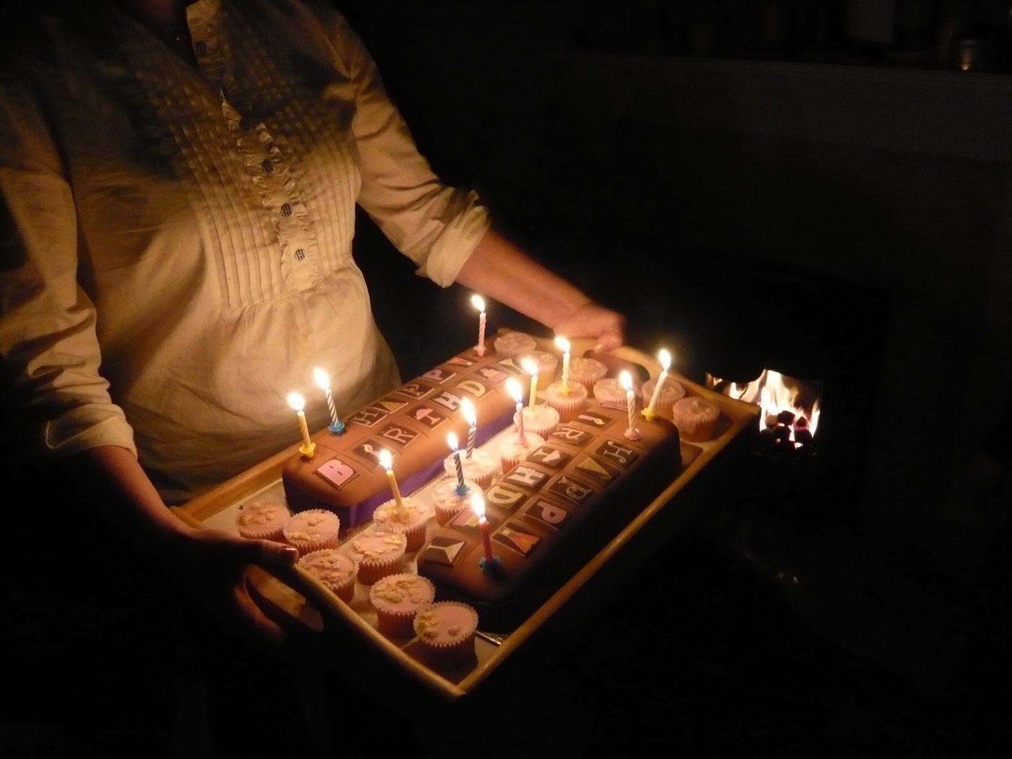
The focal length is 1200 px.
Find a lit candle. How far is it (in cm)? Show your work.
Pixel: (485, 530)
Edges: (475, 493), (490, 568)
Size in pixels = √((490 − 475)² + (568 − 493)²) = 76 px
Real size ≈ 6.7 cm
Distance = focal length × real size ÷ size in pixels = 1200 × 6.7 ÷ 76 = 105.8 cm
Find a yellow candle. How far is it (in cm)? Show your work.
Pixel: (660, 382)
Edges: (647, 418), (667, 351)
Size in pixels = √((667 − 647)² + (418 − 351)²) = 70 px
Real size ≈ 7.5 cm
Distance = focal length × real size ÷ size in pixels = 1200 × 7.5 ÷ 70 = 128.6 cm
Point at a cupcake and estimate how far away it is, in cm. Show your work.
Pixel: (400, 602)
Edges: (379, 630), (419, 575)
Size in pixels = √((419 − 379)² + (630 − 575)²) = 68 px
Real size ≈ 5.9 cm
Distance = focal length × real size ÷ size in pixels = 1200 × 5.9 ÷ 68 = 104.1 cm
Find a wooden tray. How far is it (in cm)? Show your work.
Pixel: (490, 642)
Edges: (267, 606), (753, 424)
Size in pixels = √((753 − 267)² + (606 − 424)²) = 519 px
Real size ≈ 45.9 cm
Distance = focal length × real size ÷ size in pixels = 1200 × 45.9 ÷ 519 = 106.1 cm
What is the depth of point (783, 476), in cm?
188.5
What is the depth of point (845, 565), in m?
1.812
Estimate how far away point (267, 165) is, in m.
1.191
